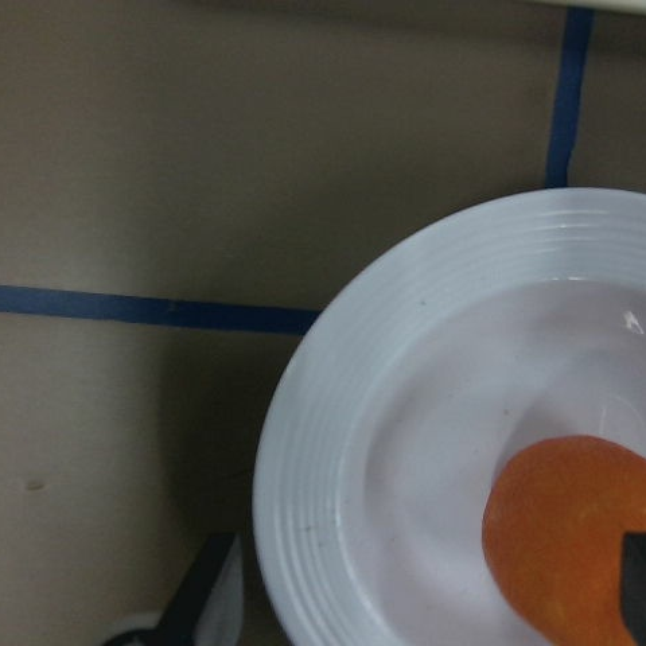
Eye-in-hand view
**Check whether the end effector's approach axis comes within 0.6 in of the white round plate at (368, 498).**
No

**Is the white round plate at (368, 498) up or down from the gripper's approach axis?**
Down

